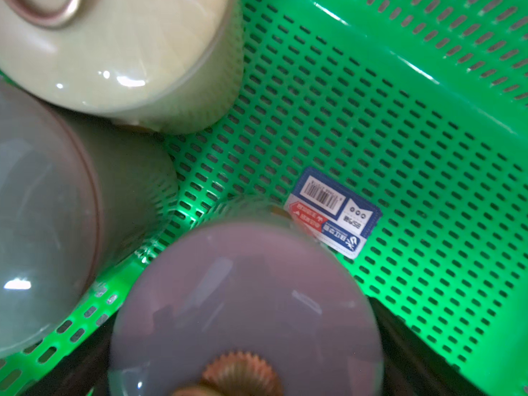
- lateral correction for the basket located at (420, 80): Right.
- TCP correction for the small sticker located at (336, 214): Right 2 in, up 0 in.
- gripper advance to level with the basket: 4 in.
- Gripper-view vertical move to the basket: Up.
